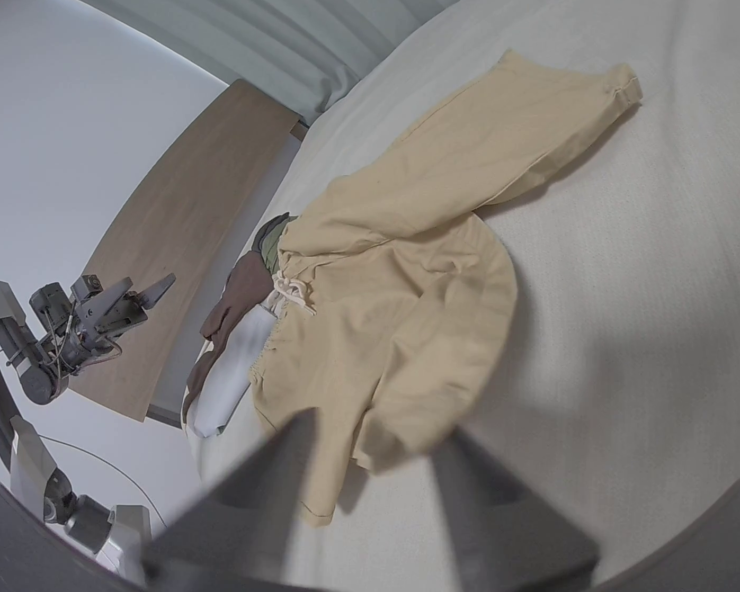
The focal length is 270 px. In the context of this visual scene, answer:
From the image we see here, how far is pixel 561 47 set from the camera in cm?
18.4

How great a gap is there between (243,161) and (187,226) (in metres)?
0.389

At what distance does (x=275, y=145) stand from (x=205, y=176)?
36.8cm

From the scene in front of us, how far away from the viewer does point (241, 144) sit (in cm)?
103.9

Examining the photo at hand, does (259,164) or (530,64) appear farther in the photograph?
(259,164)

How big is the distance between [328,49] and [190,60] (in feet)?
2.327

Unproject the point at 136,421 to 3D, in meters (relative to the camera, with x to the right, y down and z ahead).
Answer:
(-0.763, 0.432, 0.699)

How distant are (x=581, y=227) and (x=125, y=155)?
138.7cm

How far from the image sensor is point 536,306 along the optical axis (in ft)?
0.459

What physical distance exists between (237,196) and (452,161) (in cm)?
104.8

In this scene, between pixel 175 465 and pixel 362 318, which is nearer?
pixel 362 318

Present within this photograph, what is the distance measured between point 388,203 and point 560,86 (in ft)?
0.615

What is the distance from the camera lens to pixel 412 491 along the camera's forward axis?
15.0cm

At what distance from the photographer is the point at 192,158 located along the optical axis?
0.911m

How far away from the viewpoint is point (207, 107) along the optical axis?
3.125 ft

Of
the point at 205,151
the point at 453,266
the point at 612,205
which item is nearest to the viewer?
the point at 612,205

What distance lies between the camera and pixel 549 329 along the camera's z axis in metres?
0.130

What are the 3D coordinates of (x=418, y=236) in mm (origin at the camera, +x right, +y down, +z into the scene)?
(42, -51, 232)

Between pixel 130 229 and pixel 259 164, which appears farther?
pixel 259 164

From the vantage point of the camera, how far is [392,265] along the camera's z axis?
0.240 m

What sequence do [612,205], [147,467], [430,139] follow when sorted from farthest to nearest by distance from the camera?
1. [147,467]
2. [430,139]
3. [612,205]

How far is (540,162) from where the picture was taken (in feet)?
0.460

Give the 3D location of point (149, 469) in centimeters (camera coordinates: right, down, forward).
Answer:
(-74.4, 61.3, 70.0)
